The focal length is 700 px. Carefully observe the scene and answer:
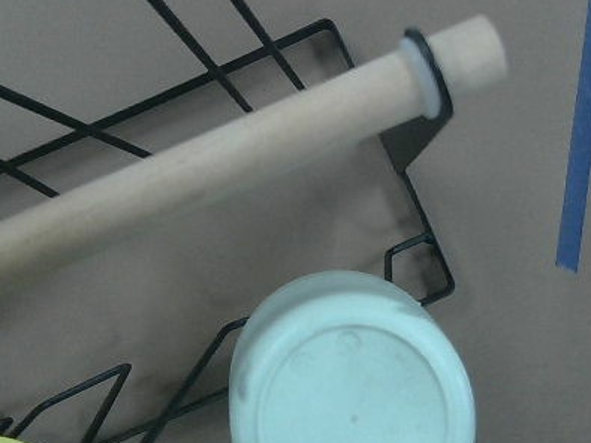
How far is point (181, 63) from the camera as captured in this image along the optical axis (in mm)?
319

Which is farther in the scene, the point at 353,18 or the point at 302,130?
the point at 353,18

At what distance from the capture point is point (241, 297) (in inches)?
12.43

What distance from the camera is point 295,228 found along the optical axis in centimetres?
31.4

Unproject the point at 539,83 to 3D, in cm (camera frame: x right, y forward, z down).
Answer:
(11.0, 30.9, -6.2)

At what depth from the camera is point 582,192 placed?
0.31 m

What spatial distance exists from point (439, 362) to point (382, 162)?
0.16 metres

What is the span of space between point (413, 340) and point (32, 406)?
0.737ft

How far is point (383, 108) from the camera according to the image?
13.7cm

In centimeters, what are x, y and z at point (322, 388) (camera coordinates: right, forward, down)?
(0.6, 16.2, 3.9)

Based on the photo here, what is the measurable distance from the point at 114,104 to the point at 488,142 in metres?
0.17

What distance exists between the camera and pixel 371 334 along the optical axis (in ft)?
0.53

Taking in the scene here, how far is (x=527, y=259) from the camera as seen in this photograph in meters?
0.31

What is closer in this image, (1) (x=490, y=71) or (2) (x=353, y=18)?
(1) (x=490, y=71)

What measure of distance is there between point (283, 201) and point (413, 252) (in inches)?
2.47

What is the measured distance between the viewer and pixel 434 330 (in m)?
0.17

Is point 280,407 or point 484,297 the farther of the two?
point 484,297

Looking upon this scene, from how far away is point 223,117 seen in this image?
1.038 feet

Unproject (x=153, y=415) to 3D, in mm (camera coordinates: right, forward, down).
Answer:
(-64, 320, 87)

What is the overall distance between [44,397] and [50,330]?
0.03 meters

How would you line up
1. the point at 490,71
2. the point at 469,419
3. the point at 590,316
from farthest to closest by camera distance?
the point at 590,316
the point at 469,419
the point at 490,71

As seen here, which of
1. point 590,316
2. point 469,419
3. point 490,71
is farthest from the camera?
point 590,316

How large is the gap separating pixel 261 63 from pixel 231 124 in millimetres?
183
